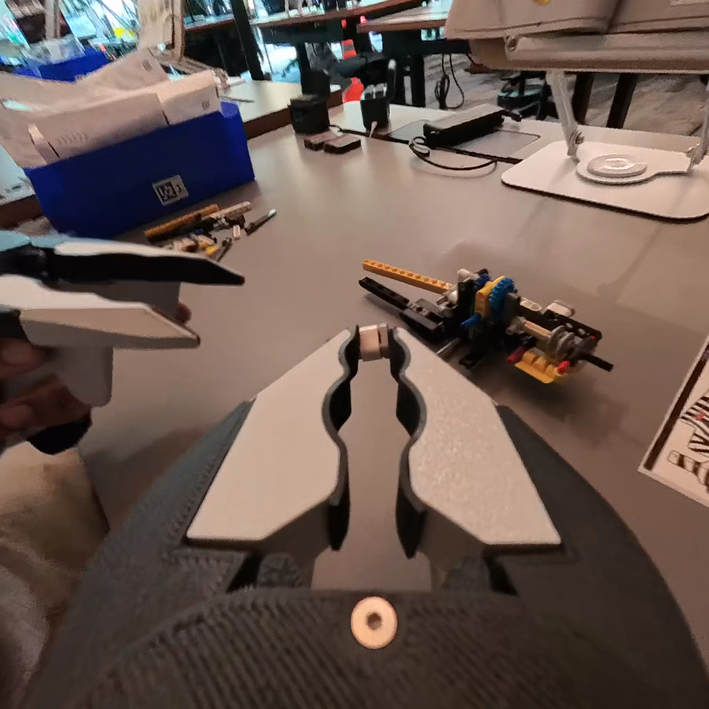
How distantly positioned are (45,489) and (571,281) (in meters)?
0.44

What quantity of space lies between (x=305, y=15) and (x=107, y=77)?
2.32 m

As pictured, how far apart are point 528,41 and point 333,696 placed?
488 mm

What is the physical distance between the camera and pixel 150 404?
0.30 metres

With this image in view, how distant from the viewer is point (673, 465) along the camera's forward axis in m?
0.19

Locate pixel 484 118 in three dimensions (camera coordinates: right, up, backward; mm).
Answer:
(216, 386, -609)

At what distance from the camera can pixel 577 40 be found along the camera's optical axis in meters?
0.32

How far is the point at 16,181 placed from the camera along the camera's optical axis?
2.394 feet

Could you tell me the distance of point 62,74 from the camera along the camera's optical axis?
153.4 centimetres

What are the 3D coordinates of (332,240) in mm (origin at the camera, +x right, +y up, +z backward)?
(-23, 134, -444)

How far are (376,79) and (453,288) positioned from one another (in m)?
3.20

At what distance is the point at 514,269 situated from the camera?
34.3 centimetres

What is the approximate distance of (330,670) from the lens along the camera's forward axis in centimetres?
4.5

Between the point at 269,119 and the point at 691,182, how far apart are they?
2.544 ft

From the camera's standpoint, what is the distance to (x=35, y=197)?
25.95 inches

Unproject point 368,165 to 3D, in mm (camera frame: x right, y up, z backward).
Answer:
(26, 296, -595)

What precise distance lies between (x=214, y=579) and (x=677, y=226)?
18.42 inches

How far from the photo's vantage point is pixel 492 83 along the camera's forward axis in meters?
3.58
